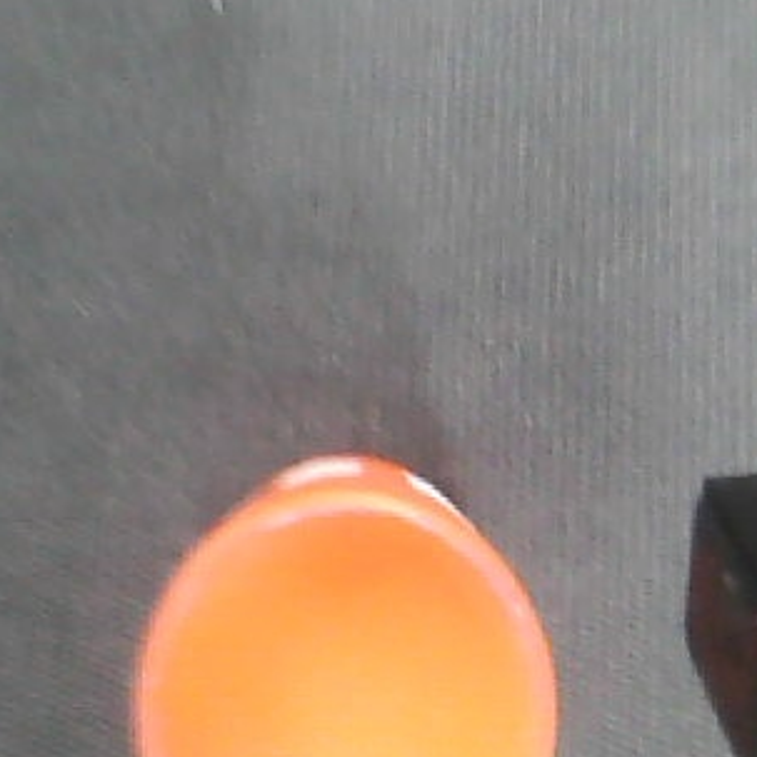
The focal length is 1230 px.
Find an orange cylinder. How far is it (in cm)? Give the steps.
Position in the image: (348, 680)
Edge pixels: (141, 655), (550, 655)
Apparent size = 550 - 141 = 409 px
Physical size ≈ 4.6 cm
Distance from the camera = focal length * physical size / apparent size = 1230 * 4.6 / 409 = 13.8 cm
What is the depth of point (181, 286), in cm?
21.8
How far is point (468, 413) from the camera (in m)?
0.209
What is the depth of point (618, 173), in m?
0.214
